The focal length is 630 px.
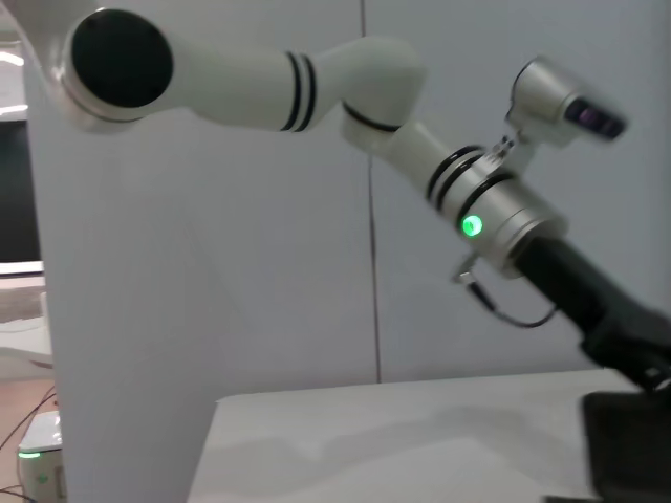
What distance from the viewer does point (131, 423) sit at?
0.696m

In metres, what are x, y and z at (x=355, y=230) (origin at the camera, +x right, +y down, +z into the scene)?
(0.015, -0.026, 0.705)

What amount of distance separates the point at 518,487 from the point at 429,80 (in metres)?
0.428

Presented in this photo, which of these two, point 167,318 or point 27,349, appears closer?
point 167,318

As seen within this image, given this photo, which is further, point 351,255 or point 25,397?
point 25,397

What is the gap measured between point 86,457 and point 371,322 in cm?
34.3

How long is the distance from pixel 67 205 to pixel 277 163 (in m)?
0.217

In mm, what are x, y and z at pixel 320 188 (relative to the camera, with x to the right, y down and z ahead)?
(-25, -71, 692)

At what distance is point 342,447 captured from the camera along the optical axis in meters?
0.558

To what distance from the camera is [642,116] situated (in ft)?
2.471

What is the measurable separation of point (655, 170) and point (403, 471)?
0.497 m

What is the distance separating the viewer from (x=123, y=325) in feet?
2.230

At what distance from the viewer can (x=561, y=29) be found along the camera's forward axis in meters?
0.718

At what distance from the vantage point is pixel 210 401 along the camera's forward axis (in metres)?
0.705

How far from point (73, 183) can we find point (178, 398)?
0.831 ft

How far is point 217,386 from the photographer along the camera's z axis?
27.73 inches

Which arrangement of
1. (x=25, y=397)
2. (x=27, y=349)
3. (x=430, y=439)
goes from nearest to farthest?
(x=430, y=439), (x=27, y=349), (x=25, y=397)

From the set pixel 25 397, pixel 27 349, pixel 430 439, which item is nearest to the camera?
pixel 430 439

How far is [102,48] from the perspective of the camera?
358 millimetres

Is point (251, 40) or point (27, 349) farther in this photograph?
point (27, 349)

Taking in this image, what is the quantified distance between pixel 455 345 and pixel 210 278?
11.54 inches

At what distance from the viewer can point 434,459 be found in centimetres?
52.9

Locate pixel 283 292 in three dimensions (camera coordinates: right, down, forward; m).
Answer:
(-0.066, 0.044, 0.702)
